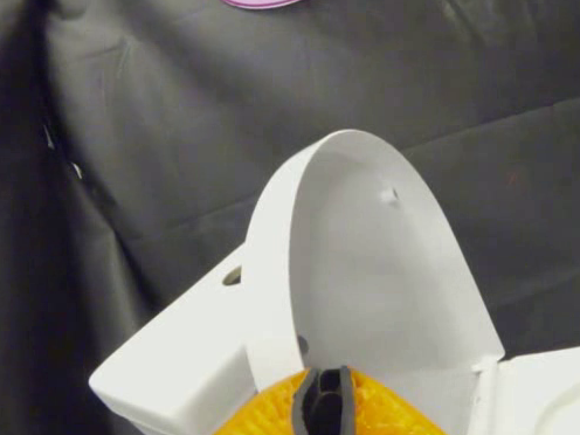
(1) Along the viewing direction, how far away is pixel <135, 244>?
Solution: 60.2 centimetres
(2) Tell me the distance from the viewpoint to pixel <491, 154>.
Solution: 53.6 centimetres
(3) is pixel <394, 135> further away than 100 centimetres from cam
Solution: Nope
